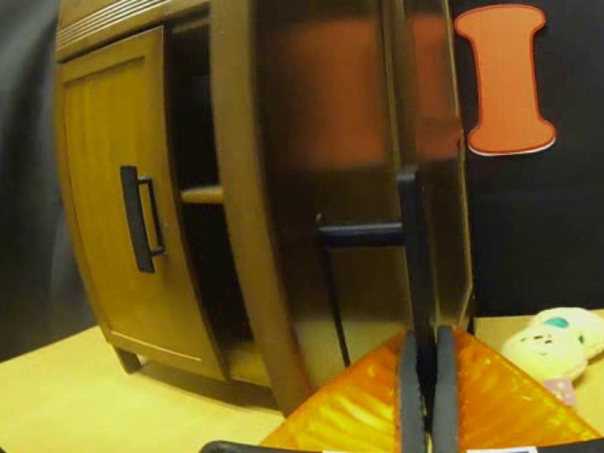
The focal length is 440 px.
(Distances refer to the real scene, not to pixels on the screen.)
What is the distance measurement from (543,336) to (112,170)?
2.058 ft

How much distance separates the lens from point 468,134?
2.255 feet

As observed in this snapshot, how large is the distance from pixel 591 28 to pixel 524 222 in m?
0.423

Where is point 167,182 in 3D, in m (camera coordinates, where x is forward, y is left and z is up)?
(0.489, 0.161, 0.052)

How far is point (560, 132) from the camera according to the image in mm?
613

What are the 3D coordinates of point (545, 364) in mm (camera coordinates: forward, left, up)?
(462, -294, -219)

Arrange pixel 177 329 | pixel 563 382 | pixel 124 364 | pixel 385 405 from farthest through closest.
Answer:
pixel 124 364, pixel 177 329, pixel 563 382, pixel 385 405

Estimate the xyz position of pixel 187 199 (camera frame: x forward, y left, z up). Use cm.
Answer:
(48.6, 13.4, 3.0)

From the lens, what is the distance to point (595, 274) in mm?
652

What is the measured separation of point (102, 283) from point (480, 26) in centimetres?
79.9

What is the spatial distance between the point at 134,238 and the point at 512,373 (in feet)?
1.534

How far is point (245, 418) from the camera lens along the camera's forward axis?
1.829 feet

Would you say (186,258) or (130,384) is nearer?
(186,258)

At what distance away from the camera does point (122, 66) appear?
476 mm

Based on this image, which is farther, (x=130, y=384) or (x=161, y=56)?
(x=130, y=384)

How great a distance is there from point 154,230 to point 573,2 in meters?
0.786

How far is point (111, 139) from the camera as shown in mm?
518

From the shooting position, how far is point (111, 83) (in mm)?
492

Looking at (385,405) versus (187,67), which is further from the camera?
(187,67)

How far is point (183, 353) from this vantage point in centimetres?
56.8

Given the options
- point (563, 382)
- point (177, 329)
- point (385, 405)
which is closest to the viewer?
point (385, 405)

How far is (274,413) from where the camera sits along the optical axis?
0.563 metres

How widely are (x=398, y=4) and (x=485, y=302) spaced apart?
66.8 cm
